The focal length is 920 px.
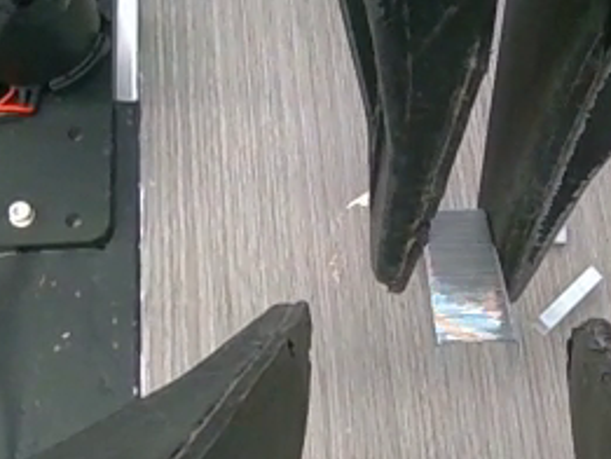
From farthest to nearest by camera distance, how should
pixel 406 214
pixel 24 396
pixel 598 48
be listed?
pixel 24 396 > pixel 406 214 > pixel 598 48

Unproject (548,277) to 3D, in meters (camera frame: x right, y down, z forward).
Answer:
(0.111, 0.022, 0.407)

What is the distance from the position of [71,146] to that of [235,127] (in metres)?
0.07

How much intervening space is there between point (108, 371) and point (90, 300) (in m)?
0.03

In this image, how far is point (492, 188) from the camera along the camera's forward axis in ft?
0.52

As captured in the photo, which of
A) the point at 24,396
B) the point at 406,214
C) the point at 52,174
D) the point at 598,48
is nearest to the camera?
the point at 598,48

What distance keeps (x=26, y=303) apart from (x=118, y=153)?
7.5 centimetres

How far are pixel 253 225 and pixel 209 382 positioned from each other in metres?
0.30

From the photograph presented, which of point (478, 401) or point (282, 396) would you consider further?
point (478, 401)

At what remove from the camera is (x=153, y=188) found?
0.42 metres

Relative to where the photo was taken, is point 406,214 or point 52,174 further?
point 52,174

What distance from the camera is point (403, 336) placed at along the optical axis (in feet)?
1.30

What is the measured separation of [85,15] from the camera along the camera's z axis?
0.39 metres

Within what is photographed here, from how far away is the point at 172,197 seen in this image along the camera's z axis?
41.8 centimetres

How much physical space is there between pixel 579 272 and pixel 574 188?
0.28 meters

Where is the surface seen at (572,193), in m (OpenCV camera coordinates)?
(0.042, -0.006, 0.141)

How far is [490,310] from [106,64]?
12.77 inches

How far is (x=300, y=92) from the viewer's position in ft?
1.43

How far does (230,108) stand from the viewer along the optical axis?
0.43m

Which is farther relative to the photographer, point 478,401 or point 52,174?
point 52,174

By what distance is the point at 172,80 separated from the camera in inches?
17.23

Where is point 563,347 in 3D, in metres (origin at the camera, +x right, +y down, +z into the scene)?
(0.114, 0.053, 0.396)

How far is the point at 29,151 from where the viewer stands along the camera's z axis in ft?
1.37
